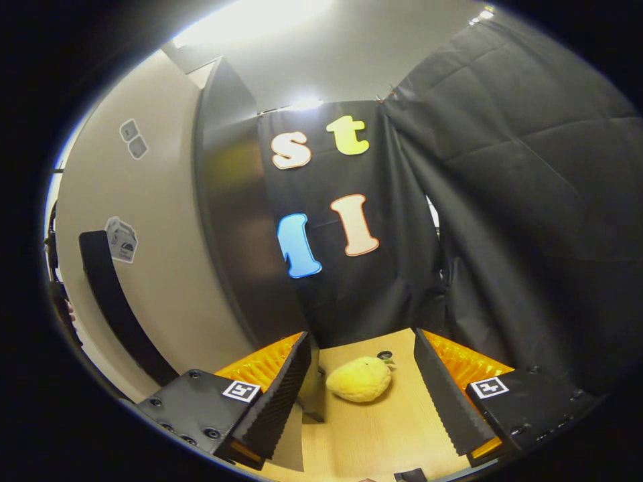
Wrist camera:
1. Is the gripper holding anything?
No, its fingers are open and it does not appear to be holding anything.
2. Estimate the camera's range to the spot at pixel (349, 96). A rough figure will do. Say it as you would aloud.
one hundred ten centimetres
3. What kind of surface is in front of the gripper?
It is a light, wood-coloured flat surface.
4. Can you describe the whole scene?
A wide, round fisheye view looks past two black and orange gripper fingers at a yellow, lumpy, fruit-like object on a light wooden surface. Behind it hangs dark fabric with four colourful letter shapes on it, and a pale panel with a black handle stands on the left. A bright light shines from the ceiling.
